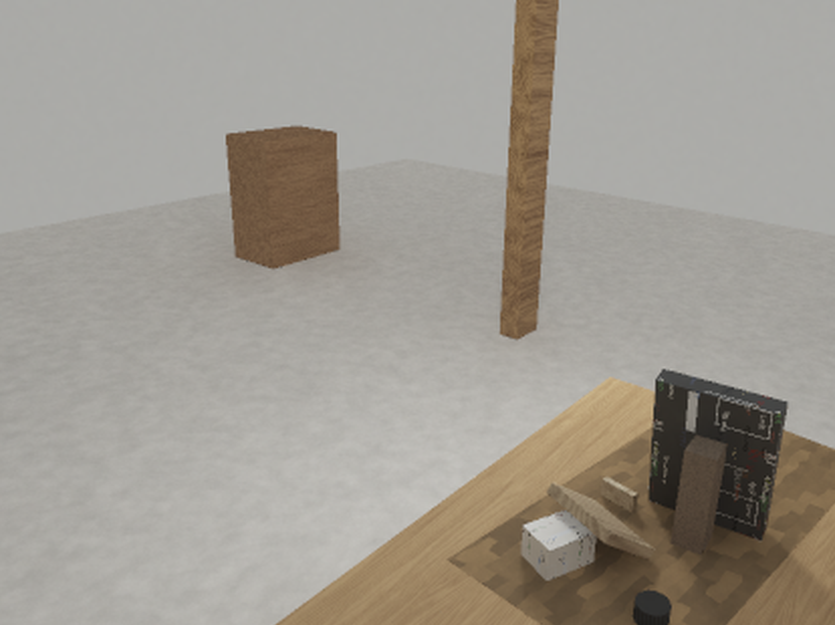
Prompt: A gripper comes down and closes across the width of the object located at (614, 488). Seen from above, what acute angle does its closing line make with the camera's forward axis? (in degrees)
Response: 52 deg

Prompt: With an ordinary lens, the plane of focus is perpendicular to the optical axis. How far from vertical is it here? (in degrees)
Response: 22 deg

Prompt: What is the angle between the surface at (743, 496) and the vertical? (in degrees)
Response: 11 deg

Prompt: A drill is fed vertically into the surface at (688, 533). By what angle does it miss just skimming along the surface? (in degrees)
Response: 0 deg

